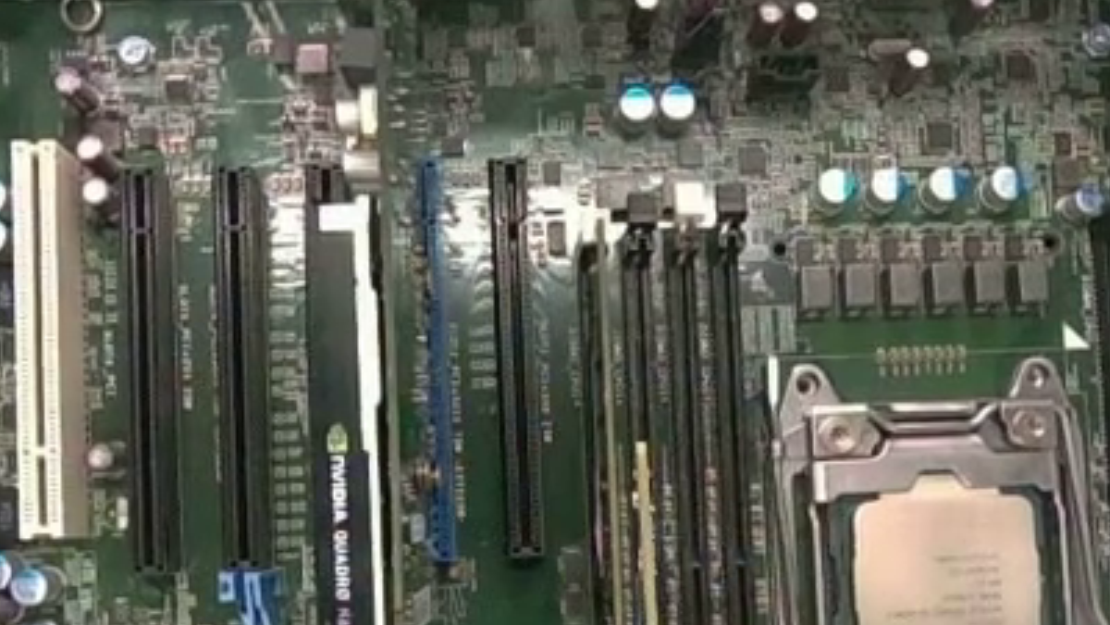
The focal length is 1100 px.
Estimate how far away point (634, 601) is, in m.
0.243
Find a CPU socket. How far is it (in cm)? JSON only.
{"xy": [942, 620], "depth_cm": 25.0}
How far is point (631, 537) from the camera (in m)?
0.249
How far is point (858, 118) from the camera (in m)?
0.262
